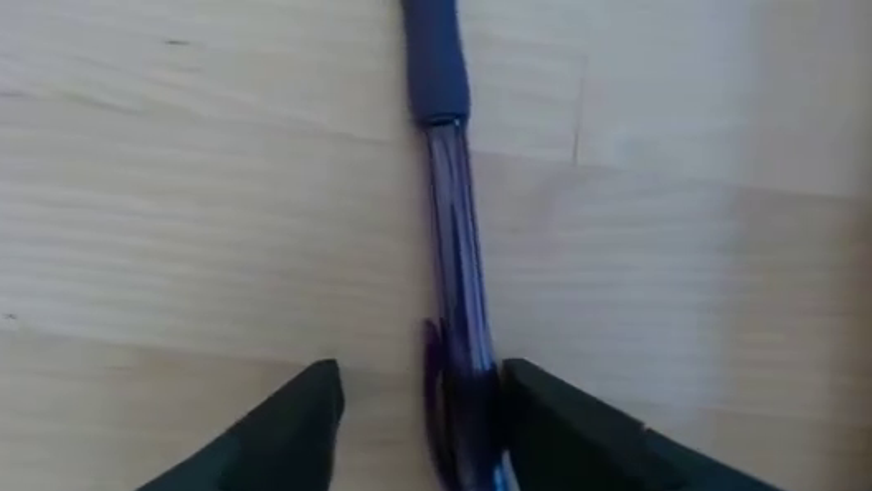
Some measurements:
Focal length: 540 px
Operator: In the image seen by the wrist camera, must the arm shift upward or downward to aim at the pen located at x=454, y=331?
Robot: Up.
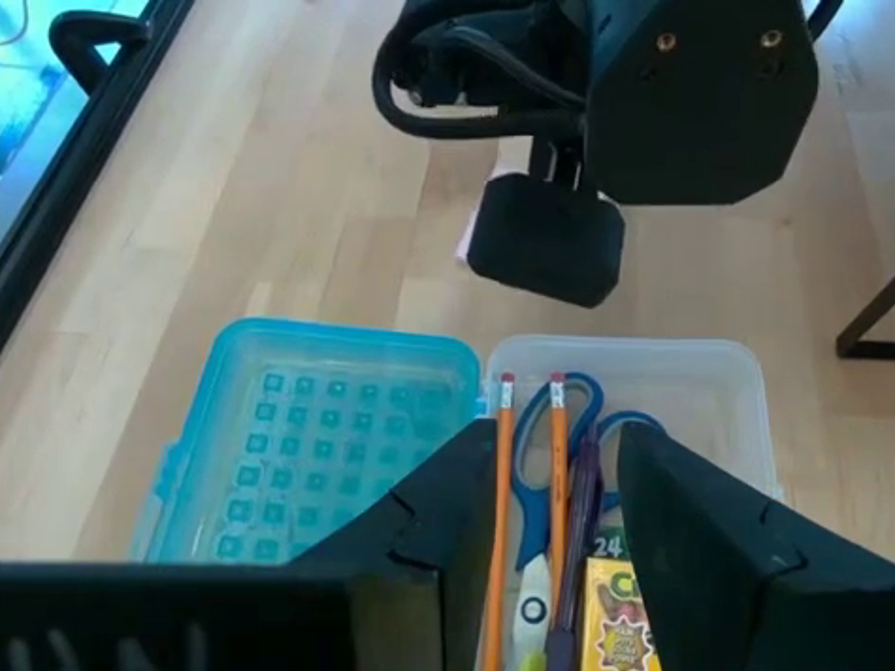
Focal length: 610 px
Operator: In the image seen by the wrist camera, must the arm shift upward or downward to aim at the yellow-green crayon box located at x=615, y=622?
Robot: Down.
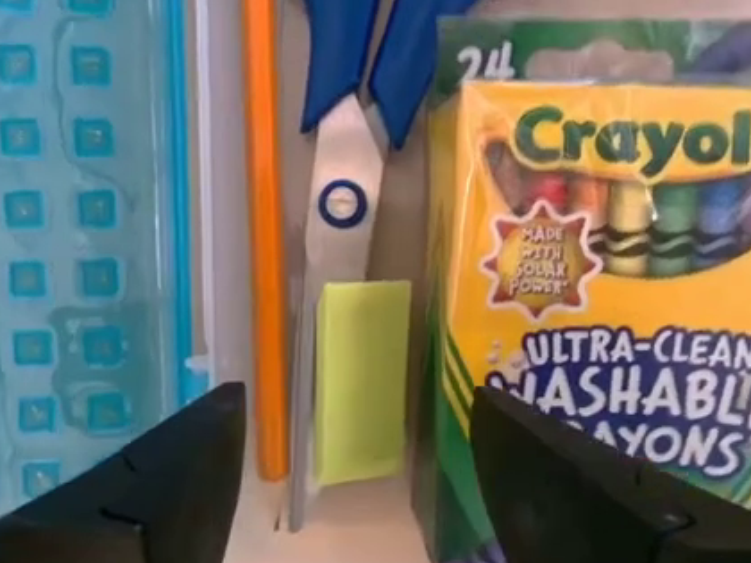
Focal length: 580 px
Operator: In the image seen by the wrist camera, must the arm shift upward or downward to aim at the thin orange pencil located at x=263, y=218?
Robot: Up.
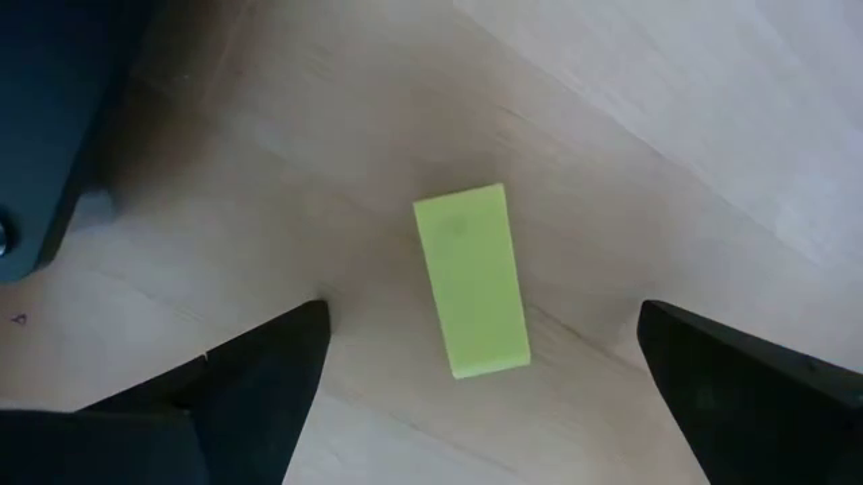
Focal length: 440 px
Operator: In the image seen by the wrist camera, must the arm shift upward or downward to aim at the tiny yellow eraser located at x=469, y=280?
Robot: Up.
